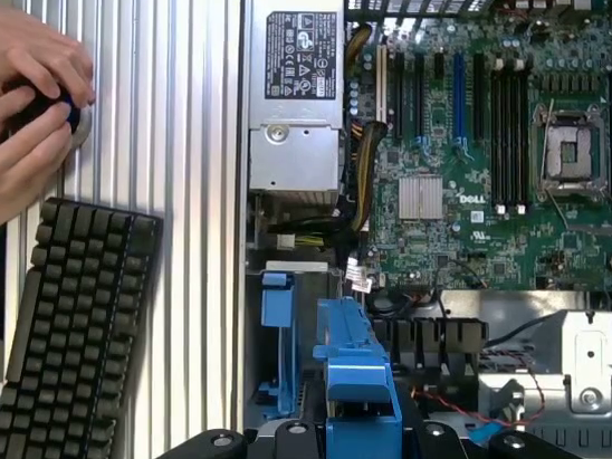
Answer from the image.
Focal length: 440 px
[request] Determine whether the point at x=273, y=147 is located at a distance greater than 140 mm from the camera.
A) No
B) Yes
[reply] B
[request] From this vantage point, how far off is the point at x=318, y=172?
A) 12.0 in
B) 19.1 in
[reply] A
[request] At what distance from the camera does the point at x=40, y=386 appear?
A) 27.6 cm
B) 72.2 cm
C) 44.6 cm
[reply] C
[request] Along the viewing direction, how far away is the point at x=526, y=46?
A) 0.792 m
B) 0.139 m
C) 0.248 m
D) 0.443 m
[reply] D
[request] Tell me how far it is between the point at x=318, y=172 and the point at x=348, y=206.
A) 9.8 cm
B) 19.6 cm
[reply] A
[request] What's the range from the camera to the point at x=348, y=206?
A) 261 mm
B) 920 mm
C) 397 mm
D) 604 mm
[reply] C
